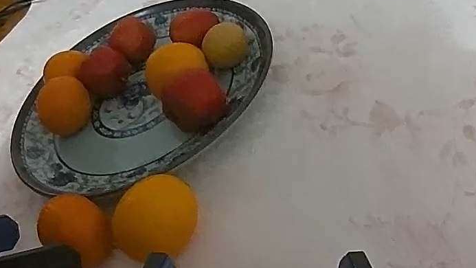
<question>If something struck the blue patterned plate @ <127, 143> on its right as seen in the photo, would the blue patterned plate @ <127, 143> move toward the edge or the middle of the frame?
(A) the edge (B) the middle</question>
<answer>A</answer>
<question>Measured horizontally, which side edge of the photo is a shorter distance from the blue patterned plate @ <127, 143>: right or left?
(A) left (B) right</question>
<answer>A</answer>
